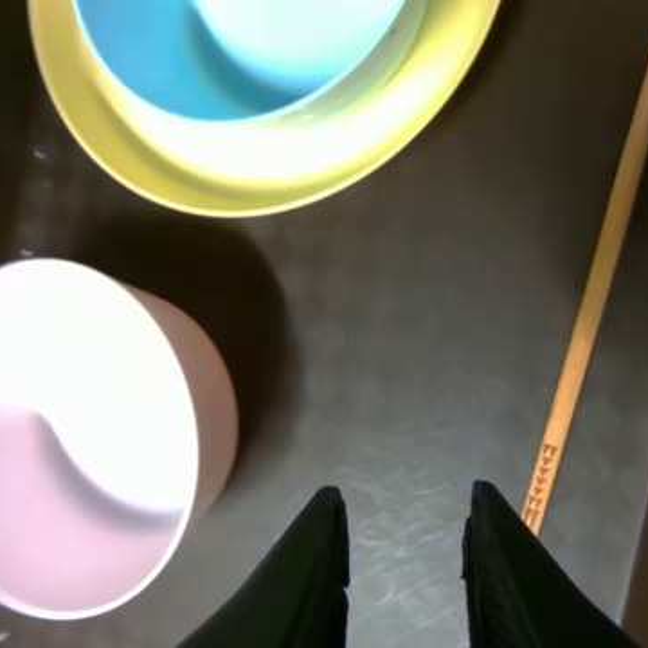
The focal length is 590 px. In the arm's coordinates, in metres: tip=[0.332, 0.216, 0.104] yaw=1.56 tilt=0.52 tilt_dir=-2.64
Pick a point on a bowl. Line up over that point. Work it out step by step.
Bowl: at (69, 422)
Going straight down, the gripper lands at: (482, 429)
Error right in the picture ≈ -0.171 m
Error up in the picture ≈ -0.006 m
Picture right, in the arm's axes = (cos(yaw), sin(yaw)) = (cos(1.56), sin(1.56)) = (0.011, 1.000)
Picture up, in the arm's axes = (-sin(yaw), cos(yaw)) = (-1.000, 0.011)
Move = error right × picture right + error up × picture up = -0.171 × (0.011, 1.000) + (-0.006) × (-1.000, 0.011) = (0.004, -0.171) m
Target = tip + move = (0.332, 0.216) + (0.004, -0.171) = (0.336, 0.045) m
Distance to move = √(0.004² + (-0.171)²) = 0.171 m
Lined up before the move (within 0.02 m)? 0.171 ≥ 0.02, so no
